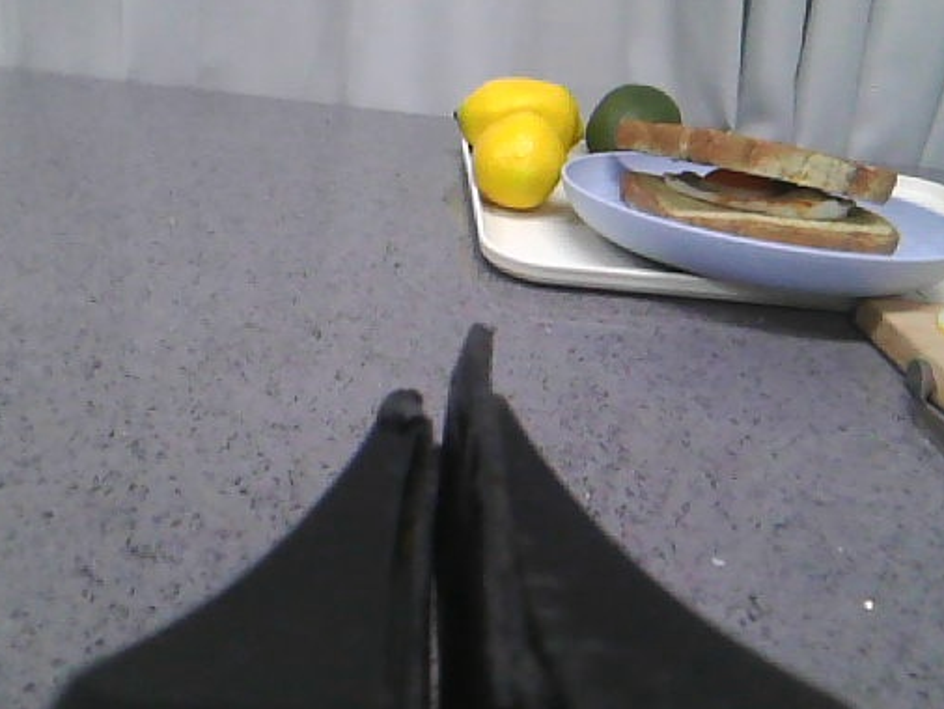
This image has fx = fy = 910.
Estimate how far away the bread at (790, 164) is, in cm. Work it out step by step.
Real size ≈ 15.6 cm
Endpoints: (620, 128), (892, 187)
Size in the image = √((892 − 620)² + (187 − 128)²) = 278 px
Distance from the camera = focal length × real size / size in the image = 910 × 15.6 / 278 = 51.1 cm
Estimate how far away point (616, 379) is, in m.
0.384
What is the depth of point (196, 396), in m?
0.329
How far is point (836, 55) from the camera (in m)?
0.795
